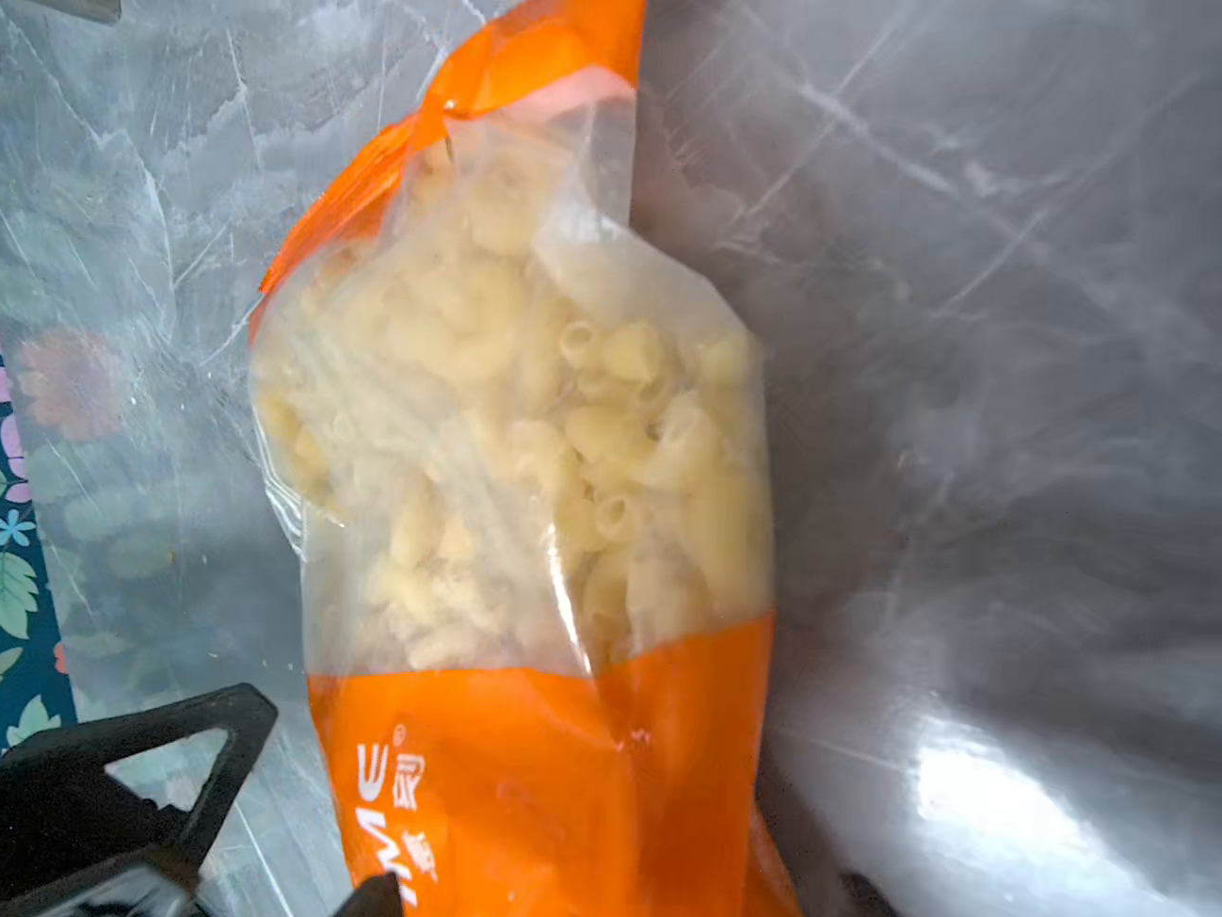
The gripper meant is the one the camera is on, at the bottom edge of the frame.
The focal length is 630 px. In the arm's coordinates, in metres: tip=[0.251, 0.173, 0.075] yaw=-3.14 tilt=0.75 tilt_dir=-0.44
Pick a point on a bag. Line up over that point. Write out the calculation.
Bag: at (544, 831)
Where the gripper would land: (684, 831)
Offset right in the image: about -0.025 m
Offset up in the image: about -0.005 m
Image right, in the arm's axes = (cos(yaw), sin(yaw)) = (cos(-3.14), sin(-3.14)) = (-1.000, -0.002)
Image up, in the arm's axes = (-sin(yaw), cos(yaw)) = (0.002, -1.000)
Move = offset right * image right + offset up * image up = -0.025 * (-1.000, -0.002) + (-0.005) * (0.002, -1.000) = (0.025, 0.005) m
Target = tip + move = (0.251, 0.173) + (0.025, 0.005) = (0.276, 0.178) m
Distance to move = sqrt(0.025^2 + 0.005^2) = 0.025 m
Lined up already (within 0.02 m)? 0.025 >= 0.02, so no
